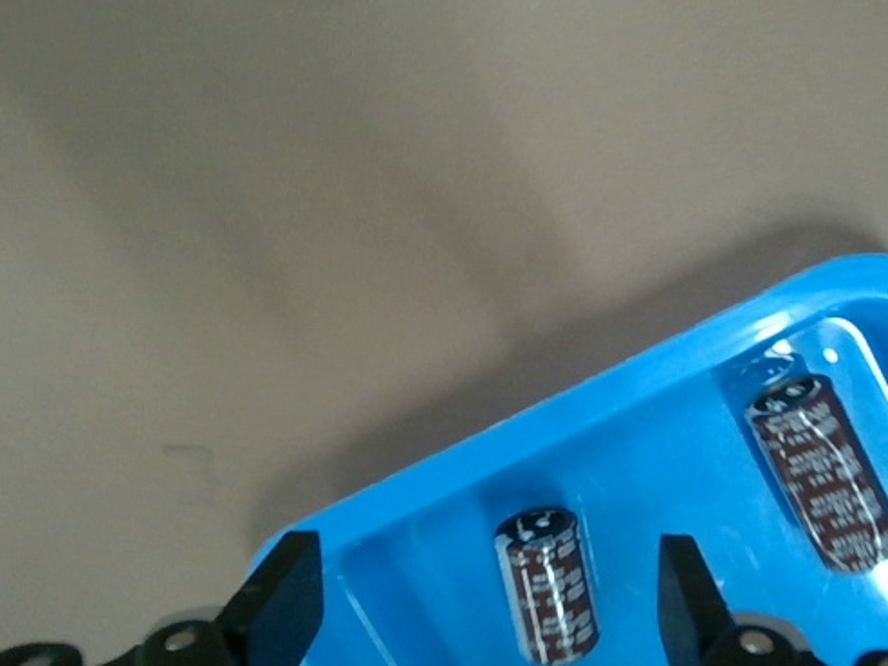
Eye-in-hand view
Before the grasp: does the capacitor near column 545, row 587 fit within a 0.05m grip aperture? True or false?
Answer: True.
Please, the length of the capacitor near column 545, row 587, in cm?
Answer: 5.3cm.
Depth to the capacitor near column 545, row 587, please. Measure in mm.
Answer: 235mm.
